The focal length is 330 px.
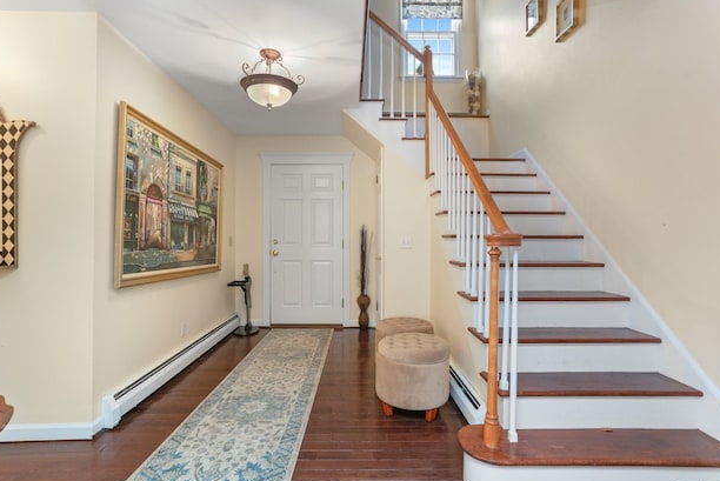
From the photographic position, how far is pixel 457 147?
2301 millimetres

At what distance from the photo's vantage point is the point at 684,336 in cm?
173

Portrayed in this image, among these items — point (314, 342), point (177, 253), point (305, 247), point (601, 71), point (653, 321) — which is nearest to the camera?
point (653, 321)

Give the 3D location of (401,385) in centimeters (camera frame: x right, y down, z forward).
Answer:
(26, 90, 208)

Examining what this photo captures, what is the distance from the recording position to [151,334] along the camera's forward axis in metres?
2.48

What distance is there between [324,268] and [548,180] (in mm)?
2628

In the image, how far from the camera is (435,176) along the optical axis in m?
3.04

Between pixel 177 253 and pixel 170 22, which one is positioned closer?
pixel 170 22

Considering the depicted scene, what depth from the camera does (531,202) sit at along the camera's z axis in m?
2.93

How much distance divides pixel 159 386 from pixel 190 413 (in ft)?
1.71

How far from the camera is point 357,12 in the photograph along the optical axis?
1.98 m

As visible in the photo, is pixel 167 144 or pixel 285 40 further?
pixel 167 144

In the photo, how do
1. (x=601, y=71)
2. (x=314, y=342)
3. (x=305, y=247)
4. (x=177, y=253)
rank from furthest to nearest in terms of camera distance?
(x=305, y=247), (x=314, y=342), (x=177, y=253), (x=601, y=71)

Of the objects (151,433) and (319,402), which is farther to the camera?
(319,402)

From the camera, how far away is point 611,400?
163cm

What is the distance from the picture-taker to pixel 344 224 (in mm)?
4218

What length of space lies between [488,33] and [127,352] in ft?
16.4

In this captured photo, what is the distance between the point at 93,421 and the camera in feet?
6.30

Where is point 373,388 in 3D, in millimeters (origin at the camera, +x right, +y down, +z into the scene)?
(103, 1123, 2536)

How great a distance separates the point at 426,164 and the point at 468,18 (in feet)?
9.21

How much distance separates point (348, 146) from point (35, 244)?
3107mm

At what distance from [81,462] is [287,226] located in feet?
9.52

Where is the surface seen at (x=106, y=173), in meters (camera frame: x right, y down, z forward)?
(-1.55, -0.41, 2.03)
